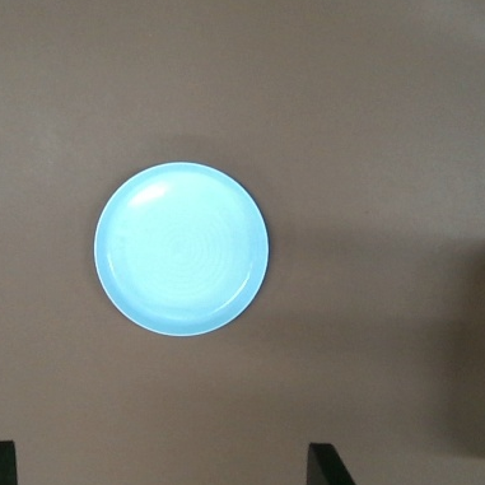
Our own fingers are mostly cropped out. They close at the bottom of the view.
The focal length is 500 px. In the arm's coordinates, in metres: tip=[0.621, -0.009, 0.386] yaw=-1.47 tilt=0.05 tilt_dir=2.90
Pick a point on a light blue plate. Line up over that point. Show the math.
Light blue plate: pixel (181, 248)
Spot straight below the gripper: (189, 293)
Error right in the picture ≈ -0.007 m
Error up in the picture ≈ 0.050 m
Picture right, in the arm's axes = (cos(yaw), sin(yaw)) = (cos(-1.47), sin(-1.47)) = (0.101, -0.995)
Picture up, in the arm's axes = (-sin(yaw), cos(yaw)) = (0.995, 0.101)
Move = error right × picture right + error up × picture up = -0.007 × (0.101, -0.995) + 0.050 × (0.995, 0.101) = (0.049, 0.012) m
New position = tip + move = (0.621, -0.009) + (0.049, 0.012) = (0.670, 0.003) m
Distance to move = √(0.049² + 0.012²) = 0.050 m
Lined up to begin with (within 0.02 m)? 0.050 ≥ 0.02, so no
